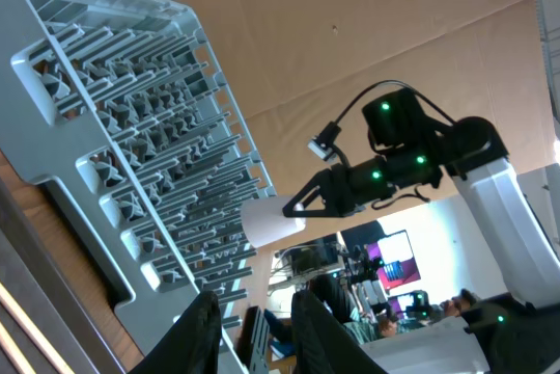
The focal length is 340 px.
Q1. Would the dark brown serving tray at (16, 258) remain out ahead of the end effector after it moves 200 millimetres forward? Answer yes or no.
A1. no

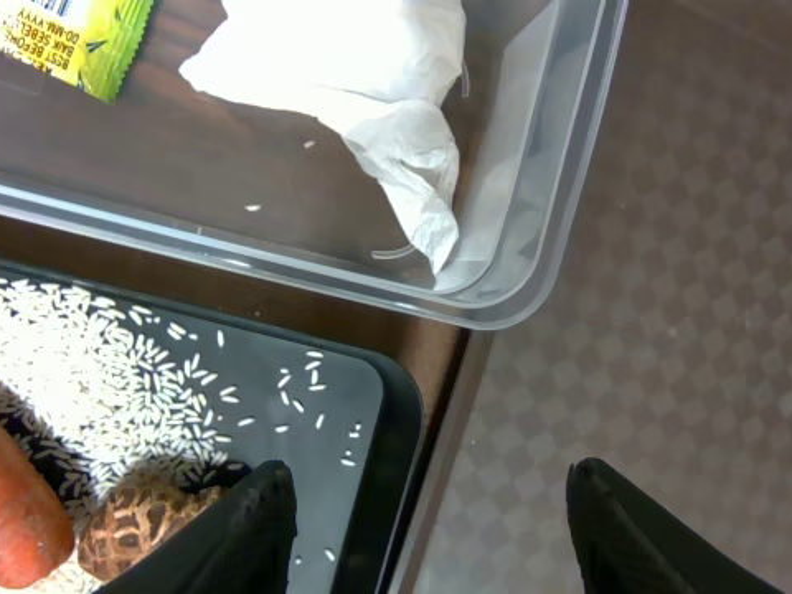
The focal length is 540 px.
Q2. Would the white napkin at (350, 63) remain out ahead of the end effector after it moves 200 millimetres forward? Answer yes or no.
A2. no

